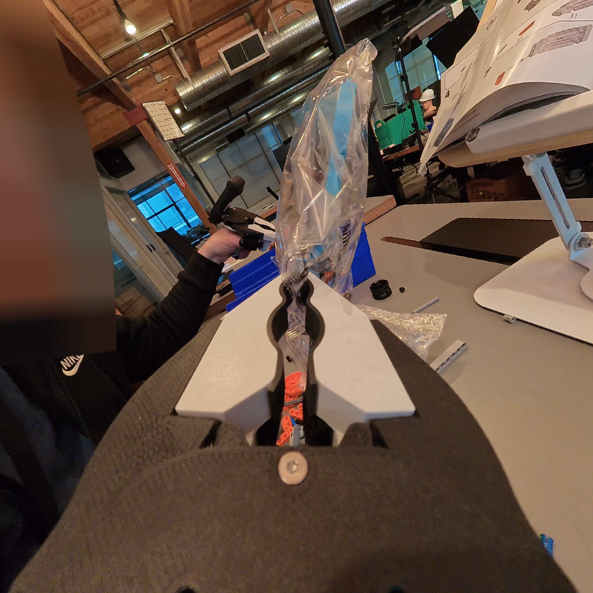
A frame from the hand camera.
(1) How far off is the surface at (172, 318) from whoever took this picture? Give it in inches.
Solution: 23.4
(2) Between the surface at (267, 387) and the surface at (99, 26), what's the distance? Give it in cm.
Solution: 492.2
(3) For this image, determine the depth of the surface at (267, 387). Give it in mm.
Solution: 69
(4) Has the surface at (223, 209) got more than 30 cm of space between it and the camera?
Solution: Yep
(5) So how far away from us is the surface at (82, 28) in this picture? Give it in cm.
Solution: 289.7
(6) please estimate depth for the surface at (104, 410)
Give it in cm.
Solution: 34.2
